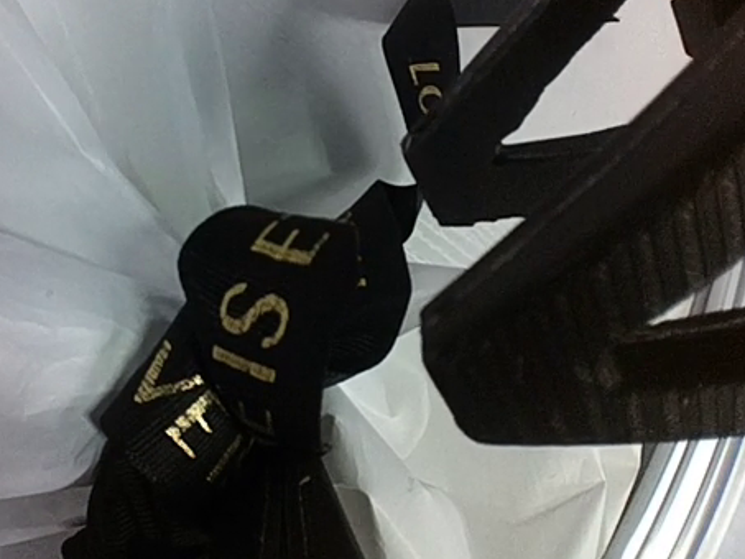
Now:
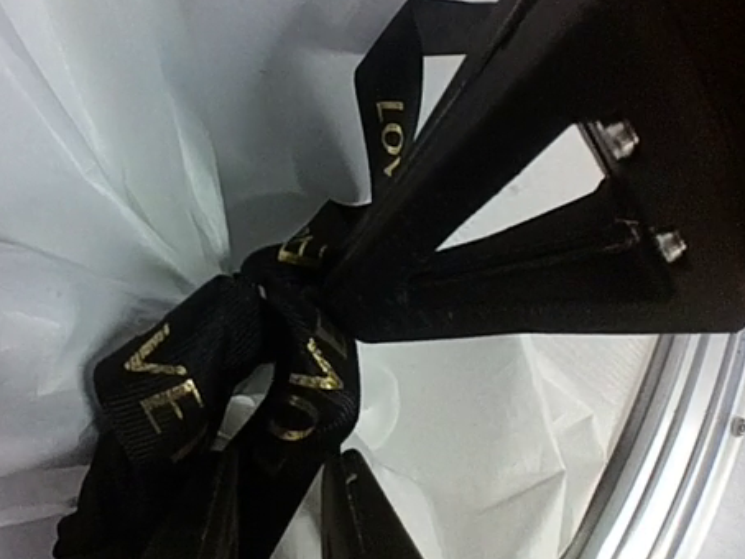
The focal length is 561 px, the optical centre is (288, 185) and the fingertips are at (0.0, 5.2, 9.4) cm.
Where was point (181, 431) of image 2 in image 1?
[213, 448]
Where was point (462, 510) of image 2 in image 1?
[498, 521]
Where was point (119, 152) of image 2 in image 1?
[123, 123]
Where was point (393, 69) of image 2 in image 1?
[426, 34]
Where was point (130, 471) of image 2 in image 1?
[147, 492]
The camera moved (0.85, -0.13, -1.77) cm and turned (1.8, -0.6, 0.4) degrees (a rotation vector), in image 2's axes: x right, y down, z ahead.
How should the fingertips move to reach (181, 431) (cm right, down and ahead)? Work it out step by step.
Same point in image 1: (213, 448)
Lens distortion: noticeable, but triangulation still works here
Without the rotation = (213, 448) rotated by (-1.8, 0.6, -0.4) degrees = (220, 470)
Shift in x = 220 - 181 = 39 px
Pixels from centre = 220 - 288 = -68 px
Depth = (focal length · move right - pixels from centre · move ahead) / shift = (561 · 0.85 - (-68) · (-1.77)) / 39 = (476.85 - 120.36) / 39 = 356.49 / 39 = 9.1 cm
Right of the camera ≈ -1.9 cm
Down from the camera ≈ 4.4 cm
Offset = (right, down, depth) - fingertips = (-1.9, 4.4, 9.1) - (0.0, 5.2, 9.4) = (-1.9, -0.8, -0.3) cm
Would closing now pinch that exact spot? yes
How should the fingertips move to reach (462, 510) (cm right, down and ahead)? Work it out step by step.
Same point in image 1: (498, 521)
Lens distortion: too large to triangulate
Depth ≈ 12.9 cm
Right of the camera ≈ 4.7 cm
Down from the camera ≈ 8.8 cm
Offset = (right, down, depth) - fingertips = (4.7, 8.8, 12.9) - (0.0, 5.2, 9.4) = (4.7, 3.6, 3.5) cm
Would closing now pinch that exact spot? no
